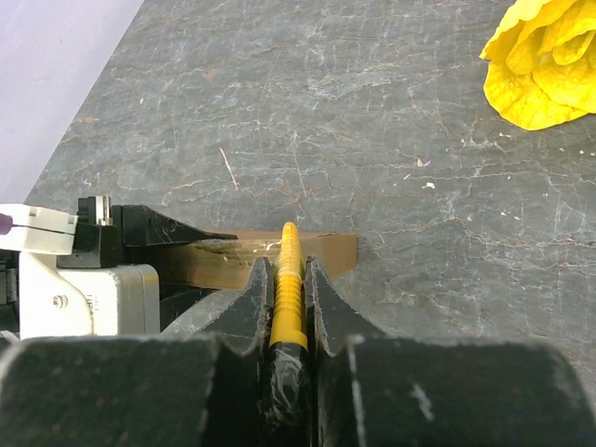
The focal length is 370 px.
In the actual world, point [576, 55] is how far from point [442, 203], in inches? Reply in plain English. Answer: 5.6 in or so.
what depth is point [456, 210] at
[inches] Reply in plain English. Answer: Looks like 12.4 in.
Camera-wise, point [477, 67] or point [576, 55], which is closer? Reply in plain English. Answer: Going with point [576, 55].
